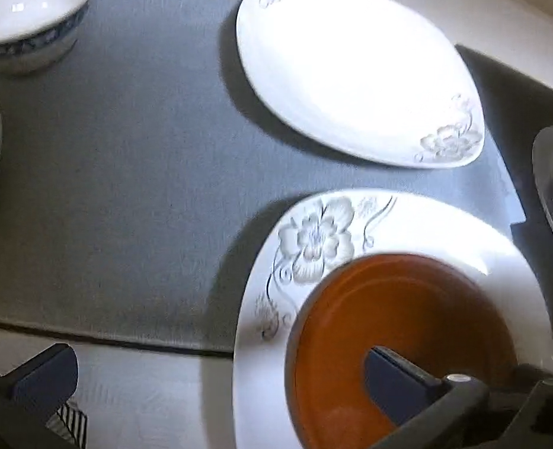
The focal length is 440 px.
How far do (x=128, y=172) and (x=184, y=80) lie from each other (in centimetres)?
8.8

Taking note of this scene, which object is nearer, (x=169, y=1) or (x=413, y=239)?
(x=413, y=239)

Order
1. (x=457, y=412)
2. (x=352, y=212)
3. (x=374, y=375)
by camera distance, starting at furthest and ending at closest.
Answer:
(x=352, y=212), (x=374, y=375), (x=457, y=412)

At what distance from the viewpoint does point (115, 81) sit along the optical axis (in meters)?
0.297

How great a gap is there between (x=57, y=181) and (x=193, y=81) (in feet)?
0.402

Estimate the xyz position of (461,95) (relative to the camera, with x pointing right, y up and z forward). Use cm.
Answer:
(16.4, 11.3, 36.2)

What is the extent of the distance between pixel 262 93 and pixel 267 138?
0.032 metres

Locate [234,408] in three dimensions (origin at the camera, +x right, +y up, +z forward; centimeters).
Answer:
(-1.8, -8.6, 19.8)

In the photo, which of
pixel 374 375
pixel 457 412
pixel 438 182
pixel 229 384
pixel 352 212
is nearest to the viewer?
pixel 457 412

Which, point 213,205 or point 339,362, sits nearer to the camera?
point 339,362

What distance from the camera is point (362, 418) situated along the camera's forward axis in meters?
0.221

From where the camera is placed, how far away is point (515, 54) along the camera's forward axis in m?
0.496

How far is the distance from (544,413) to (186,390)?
0.177 m

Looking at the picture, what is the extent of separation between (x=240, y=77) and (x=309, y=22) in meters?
0.102

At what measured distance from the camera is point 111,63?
304mm

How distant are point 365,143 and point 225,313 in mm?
155

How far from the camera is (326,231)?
0.248 meters

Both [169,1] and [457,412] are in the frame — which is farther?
[169,1]

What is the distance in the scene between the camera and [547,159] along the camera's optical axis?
38.9 cm

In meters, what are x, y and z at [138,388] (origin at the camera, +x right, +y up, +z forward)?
(-0.069, -0.083, 0.210)

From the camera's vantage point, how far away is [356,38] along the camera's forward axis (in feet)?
1.261

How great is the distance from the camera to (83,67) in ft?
0.973

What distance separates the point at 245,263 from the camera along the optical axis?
0.843 ft
